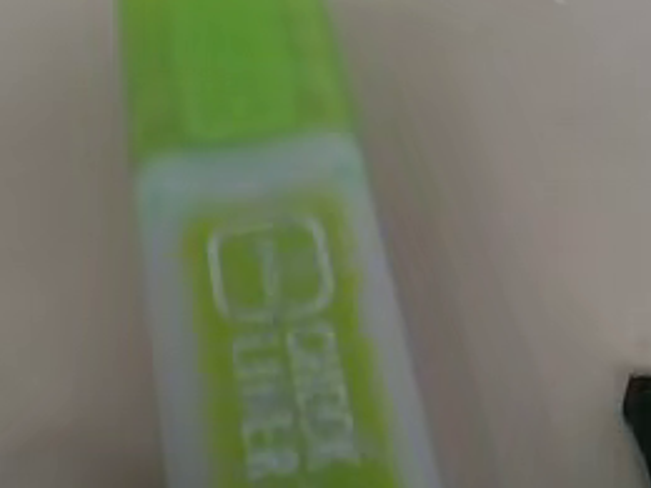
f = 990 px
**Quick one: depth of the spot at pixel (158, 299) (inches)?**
3.5 inches.

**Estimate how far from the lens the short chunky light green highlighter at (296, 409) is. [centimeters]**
8.3 centimeters.

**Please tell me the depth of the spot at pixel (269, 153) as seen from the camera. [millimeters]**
96 millimeters.

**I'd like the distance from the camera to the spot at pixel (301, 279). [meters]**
0.089 meters.

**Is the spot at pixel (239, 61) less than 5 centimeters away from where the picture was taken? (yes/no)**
No.

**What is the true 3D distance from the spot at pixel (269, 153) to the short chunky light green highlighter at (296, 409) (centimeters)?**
2.6 centimeters.

